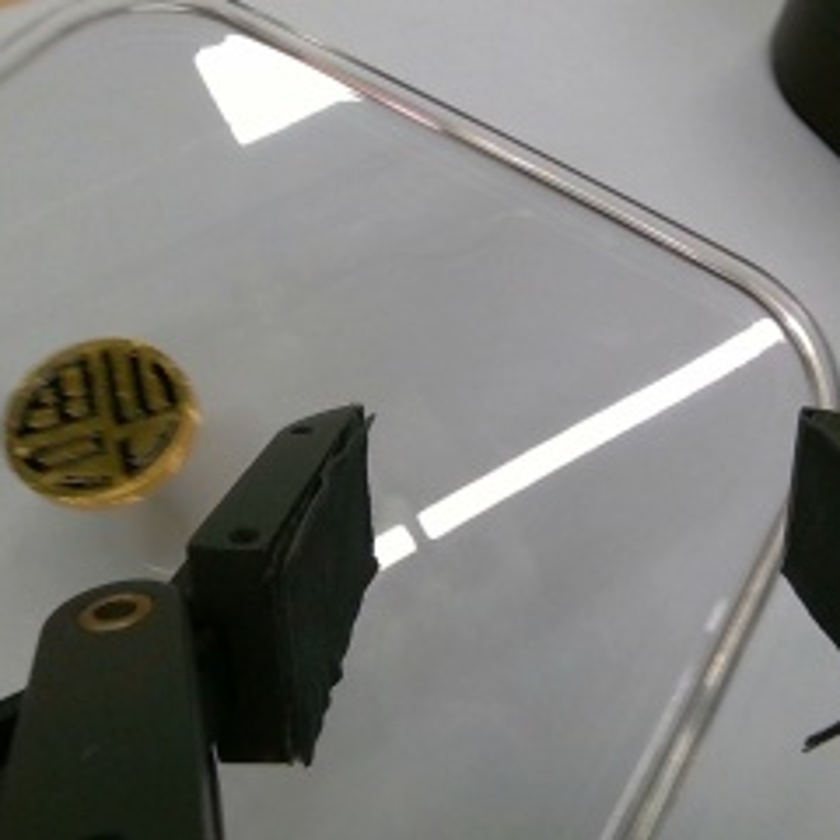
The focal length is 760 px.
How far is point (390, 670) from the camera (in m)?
0.154
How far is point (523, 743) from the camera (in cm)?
14.9
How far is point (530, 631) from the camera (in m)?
0.158
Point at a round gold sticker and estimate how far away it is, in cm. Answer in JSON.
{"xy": [99, 421], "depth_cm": 13.5}
